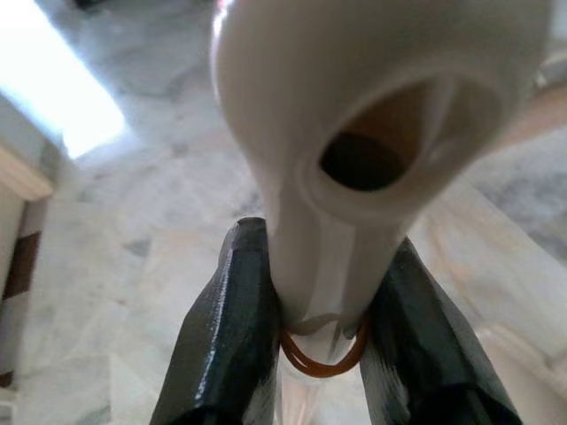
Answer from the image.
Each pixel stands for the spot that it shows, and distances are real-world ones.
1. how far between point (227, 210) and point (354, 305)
Just about 1030 mm.
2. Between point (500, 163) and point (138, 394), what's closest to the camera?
Point (138, 394).
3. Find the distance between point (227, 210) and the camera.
I'd estimate 1077 mm.
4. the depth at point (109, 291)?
Estimated at 1005 mm.
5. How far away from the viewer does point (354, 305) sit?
Around 65 mm.
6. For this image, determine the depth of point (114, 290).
Maybe 1003 mm.
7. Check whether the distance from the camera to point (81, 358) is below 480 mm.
nope
